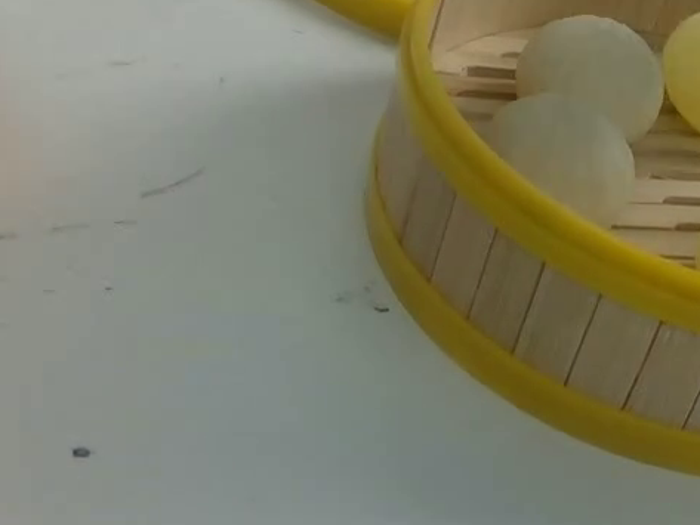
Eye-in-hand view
the basket wall at pixel (654, 352) depth ... 14.2 inches
est. distance the basket wall at pixel (654, 352) to the point at (280, 410) ... 4.1 inches
the point at (361, 420) camera distance ... 14.9 inches
the point at (194, 76) range from camera ... 19.4 inches
viewer distance to the point at (400, 434) ... 14.8 inches
dist the point at (182, 108) to the point at (607, 349) ... 7.3 inches
sensor-to-point at (182, 108) distance ... 18.8 inches
the point at (280, 410) range from camera ... 14.8 inches
